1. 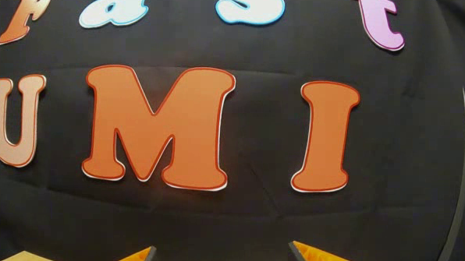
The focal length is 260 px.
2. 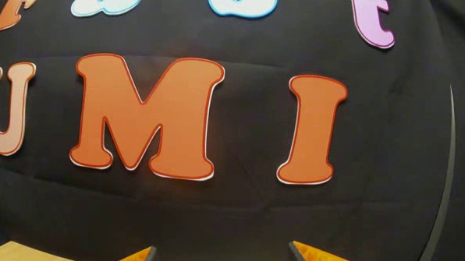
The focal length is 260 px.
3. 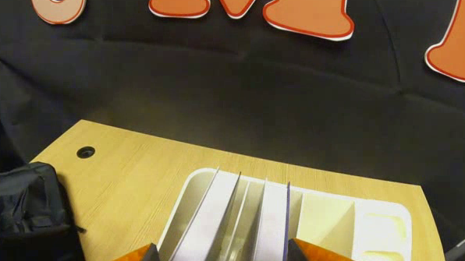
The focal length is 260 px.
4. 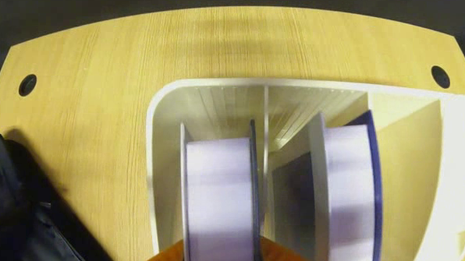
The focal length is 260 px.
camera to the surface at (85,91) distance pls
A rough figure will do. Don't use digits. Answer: thirty-seven centimetres
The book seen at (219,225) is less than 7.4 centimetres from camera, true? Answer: no
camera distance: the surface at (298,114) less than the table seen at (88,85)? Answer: yes
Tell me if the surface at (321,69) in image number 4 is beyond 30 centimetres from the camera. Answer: yes
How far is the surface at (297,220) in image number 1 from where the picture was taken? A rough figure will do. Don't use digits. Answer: fifty-seven centimetres
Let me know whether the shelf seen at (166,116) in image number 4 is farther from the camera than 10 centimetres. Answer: yes
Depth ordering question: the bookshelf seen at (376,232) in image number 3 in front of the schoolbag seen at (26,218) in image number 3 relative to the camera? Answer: yes
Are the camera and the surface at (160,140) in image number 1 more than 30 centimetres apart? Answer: yes
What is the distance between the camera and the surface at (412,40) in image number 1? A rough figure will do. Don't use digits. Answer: sixty-two centimetres
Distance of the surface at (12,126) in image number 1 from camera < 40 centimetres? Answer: no
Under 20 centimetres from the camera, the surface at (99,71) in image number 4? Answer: no
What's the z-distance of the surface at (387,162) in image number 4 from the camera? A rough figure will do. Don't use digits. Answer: twenty-four centimetres
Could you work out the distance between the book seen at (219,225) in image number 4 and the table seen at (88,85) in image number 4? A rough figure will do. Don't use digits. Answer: thirty-eight centimetres
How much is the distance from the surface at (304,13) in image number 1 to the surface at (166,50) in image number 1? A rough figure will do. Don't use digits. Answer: thirty-eight centimetres
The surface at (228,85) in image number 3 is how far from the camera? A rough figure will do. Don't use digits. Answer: fifty centimetres
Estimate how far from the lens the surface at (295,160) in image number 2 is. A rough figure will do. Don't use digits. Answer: fifty-eight centimetres
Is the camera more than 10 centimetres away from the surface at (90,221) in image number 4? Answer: yes
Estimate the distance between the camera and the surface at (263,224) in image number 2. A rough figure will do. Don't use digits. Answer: sixty centimetres
